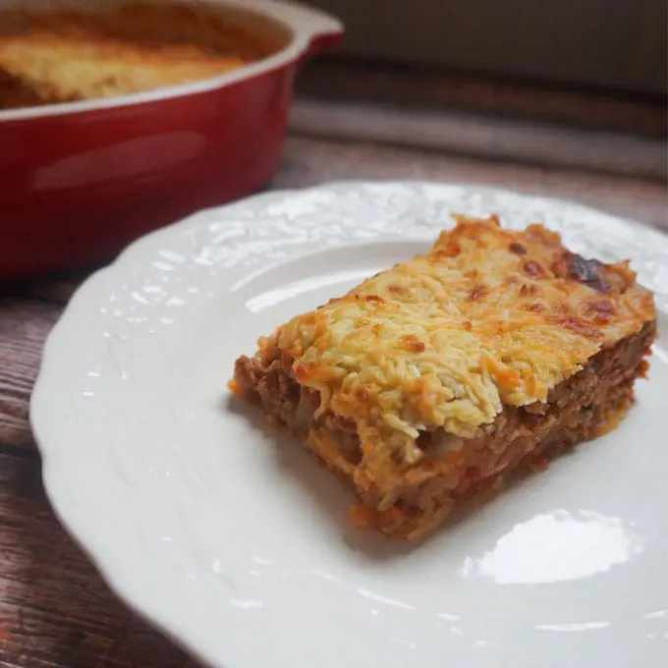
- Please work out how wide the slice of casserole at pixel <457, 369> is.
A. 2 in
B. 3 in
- B
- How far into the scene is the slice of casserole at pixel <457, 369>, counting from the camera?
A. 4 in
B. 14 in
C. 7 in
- B
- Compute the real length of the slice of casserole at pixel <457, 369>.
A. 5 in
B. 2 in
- A
